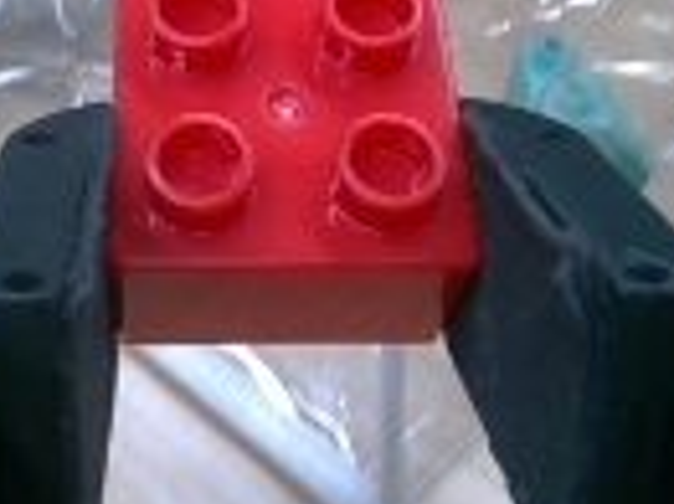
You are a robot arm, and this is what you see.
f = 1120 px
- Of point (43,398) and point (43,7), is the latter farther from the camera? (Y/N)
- Y
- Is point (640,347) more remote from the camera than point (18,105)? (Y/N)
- N
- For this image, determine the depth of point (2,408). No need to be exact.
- 69 mm
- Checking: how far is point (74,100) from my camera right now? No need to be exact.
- 298 mm
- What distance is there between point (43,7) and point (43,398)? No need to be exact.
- 267 mm
